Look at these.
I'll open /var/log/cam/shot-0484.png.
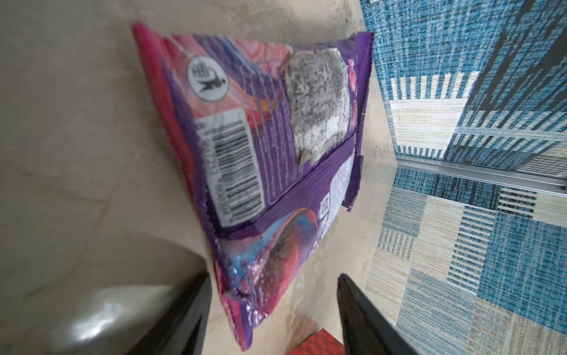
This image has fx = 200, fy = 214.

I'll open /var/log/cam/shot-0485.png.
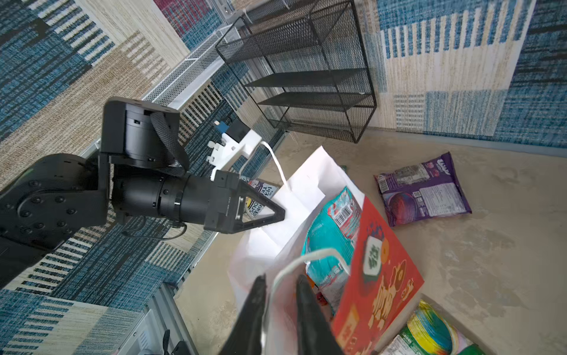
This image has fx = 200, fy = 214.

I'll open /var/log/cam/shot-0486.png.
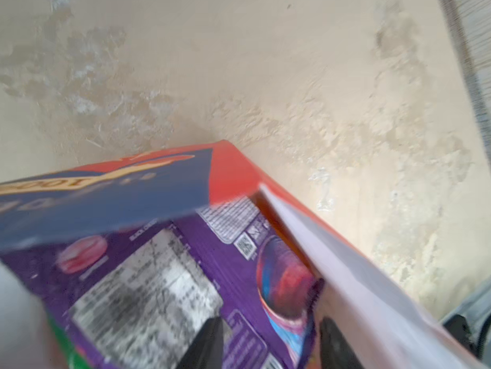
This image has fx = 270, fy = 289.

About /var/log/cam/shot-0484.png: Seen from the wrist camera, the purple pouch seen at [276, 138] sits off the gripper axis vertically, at 0.065 m up.
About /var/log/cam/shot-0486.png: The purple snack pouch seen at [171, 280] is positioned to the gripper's left.
